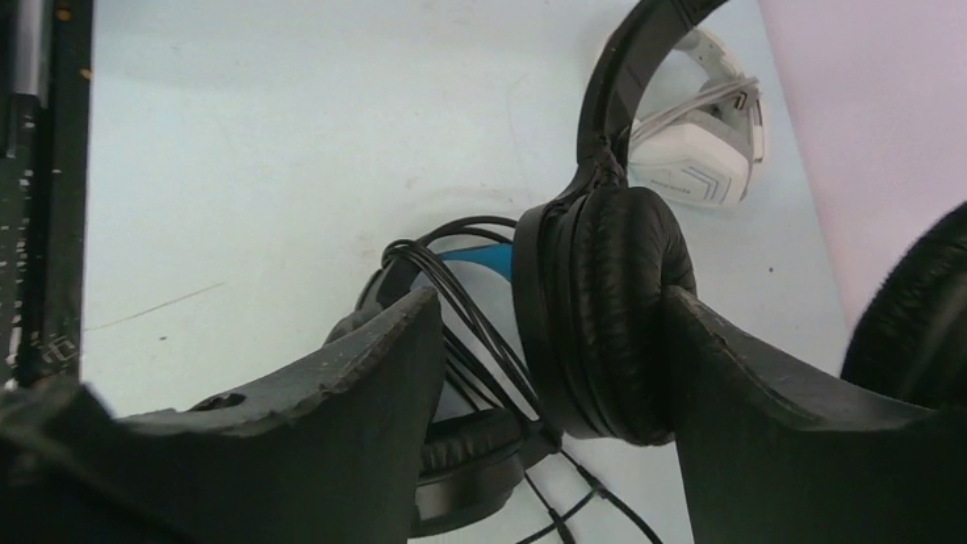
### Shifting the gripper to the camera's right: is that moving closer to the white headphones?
Yes

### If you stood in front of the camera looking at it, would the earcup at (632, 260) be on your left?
Yes

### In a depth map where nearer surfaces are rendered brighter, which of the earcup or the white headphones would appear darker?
The white headphones

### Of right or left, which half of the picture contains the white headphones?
Right

